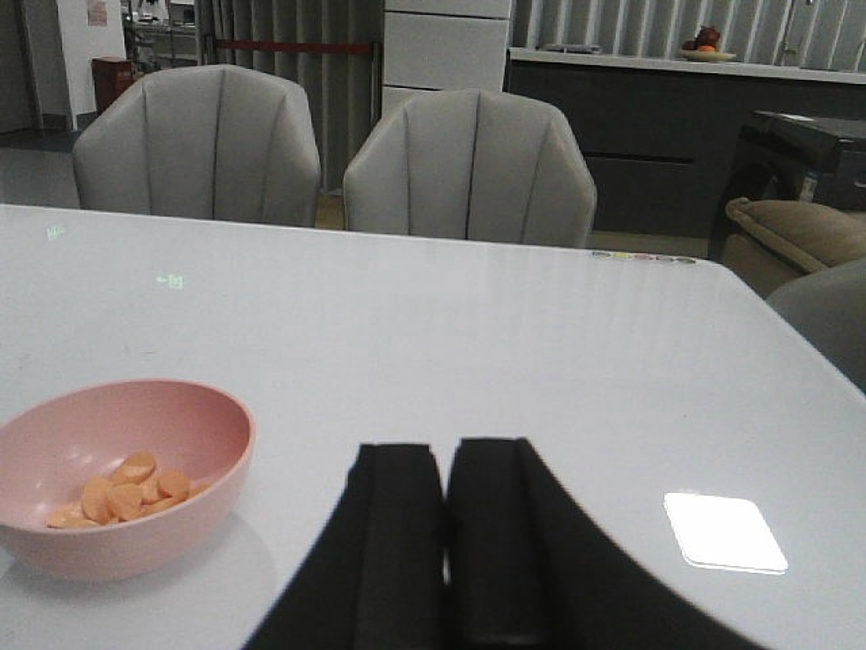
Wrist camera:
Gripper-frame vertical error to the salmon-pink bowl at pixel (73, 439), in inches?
Down: 5.0 inches.

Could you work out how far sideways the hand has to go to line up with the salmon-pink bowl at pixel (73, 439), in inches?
Left: 8.0 inches.

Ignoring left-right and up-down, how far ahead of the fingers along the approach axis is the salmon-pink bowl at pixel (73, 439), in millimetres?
225 millimetres.

